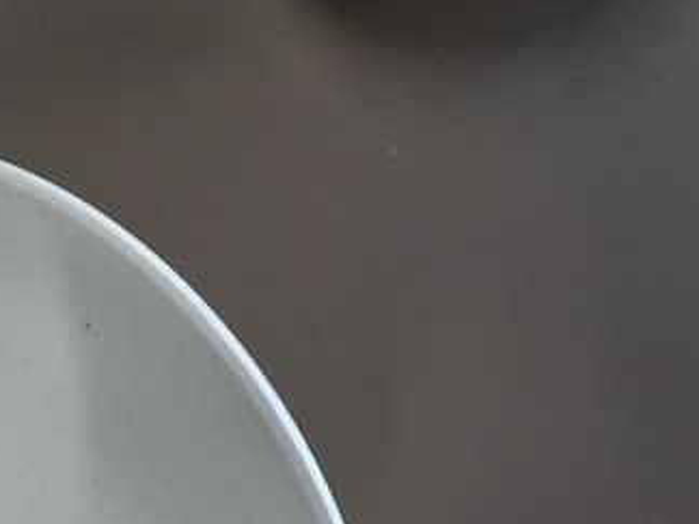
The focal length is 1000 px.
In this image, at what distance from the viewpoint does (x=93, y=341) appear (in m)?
0.18

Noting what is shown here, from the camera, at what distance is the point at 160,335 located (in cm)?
17.4

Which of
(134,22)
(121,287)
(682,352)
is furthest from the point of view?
(134,22)

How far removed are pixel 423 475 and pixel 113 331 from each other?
0.14 metres

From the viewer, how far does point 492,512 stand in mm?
285

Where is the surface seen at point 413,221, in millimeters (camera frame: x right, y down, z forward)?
(19, -12, 298)

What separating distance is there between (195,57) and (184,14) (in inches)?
0.61

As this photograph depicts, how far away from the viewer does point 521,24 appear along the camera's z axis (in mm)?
295

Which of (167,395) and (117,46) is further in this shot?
(117,46)

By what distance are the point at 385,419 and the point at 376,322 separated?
0.093 ft

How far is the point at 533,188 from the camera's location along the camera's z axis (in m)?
0.29

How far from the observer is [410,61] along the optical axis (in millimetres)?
302

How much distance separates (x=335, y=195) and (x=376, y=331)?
0.141ft

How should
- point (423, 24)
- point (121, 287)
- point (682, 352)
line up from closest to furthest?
point (121, 287) < point (682, 352) < point (423, 24)

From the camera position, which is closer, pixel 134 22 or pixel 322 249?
pixel 322 249

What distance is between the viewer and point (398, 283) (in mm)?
297

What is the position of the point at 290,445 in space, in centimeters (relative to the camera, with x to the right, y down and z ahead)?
(-1.0, 3.1, 17.1)

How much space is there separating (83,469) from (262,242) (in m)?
0.14

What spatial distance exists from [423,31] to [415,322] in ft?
0.29

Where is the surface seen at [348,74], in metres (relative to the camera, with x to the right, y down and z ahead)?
(0.000, -0.058, 0.306)

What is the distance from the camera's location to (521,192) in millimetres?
291

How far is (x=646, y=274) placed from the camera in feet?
0.93

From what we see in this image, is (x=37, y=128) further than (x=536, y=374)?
Yes
